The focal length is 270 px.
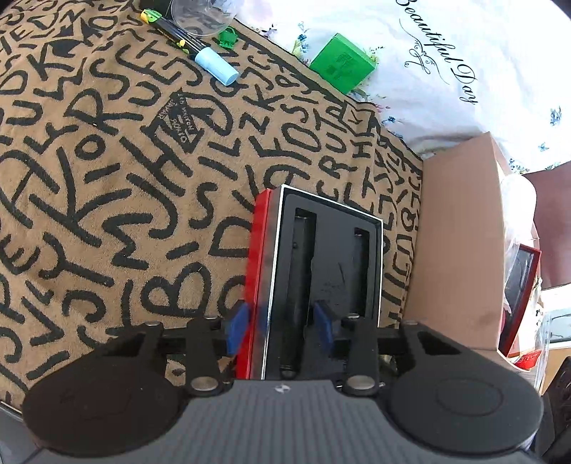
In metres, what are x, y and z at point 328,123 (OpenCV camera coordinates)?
(0.048, -0.120, 0.250)

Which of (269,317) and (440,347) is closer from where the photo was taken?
(440,347)

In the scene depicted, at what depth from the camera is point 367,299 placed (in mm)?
179

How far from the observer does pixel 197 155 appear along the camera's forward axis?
0.18 metres

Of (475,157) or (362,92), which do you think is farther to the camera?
(362,92)

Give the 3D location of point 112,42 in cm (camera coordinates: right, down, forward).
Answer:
(-14.6, -17.1, 14.4)

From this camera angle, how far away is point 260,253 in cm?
16.1

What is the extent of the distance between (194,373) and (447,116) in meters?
0.37

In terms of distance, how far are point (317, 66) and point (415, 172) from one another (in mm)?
188

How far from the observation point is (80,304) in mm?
123

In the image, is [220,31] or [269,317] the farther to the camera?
[220,31]

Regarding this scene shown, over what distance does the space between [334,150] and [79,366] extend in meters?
0.25

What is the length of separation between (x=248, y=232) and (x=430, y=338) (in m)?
0.14

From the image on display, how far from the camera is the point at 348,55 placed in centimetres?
24.2

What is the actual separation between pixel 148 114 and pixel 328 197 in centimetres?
16.3

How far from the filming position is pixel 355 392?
0.184ft

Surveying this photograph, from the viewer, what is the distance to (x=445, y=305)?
0.22 m

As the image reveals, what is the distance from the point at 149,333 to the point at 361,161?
0.24m

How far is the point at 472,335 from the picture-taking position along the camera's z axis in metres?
0.18

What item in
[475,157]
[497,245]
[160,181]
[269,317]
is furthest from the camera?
[475,157]

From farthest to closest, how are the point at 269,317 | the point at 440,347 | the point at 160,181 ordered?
the point at 160,181 → the point at 269,317 → the point at 440,347

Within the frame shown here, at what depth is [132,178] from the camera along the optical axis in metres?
0.15

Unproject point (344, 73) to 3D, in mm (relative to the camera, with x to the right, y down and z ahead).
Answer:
(76, -200, 266)
